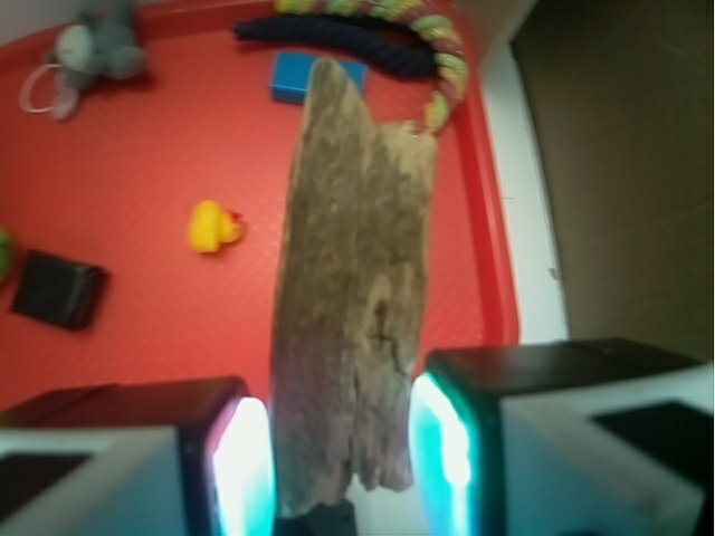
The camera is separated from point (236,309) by 0.22 m.
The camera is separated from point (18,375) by 0.22 m.
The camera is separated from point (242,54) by 0.24 m.
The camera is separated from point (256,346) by 0.22 m.
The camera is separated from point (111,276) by 0.22 m.
